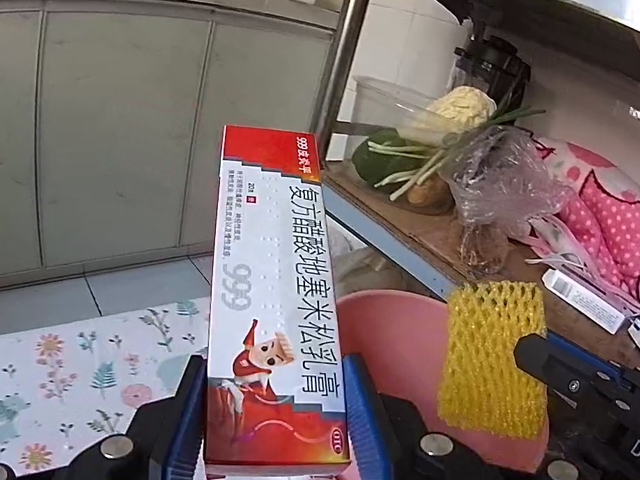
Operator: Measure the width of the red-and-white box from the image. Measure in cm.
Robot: approximately 3.8 cm
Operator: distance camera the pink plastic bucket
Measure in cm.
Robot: approximately 41.6 cm
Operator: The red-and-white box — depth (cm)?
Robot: approximately 11.4 cm
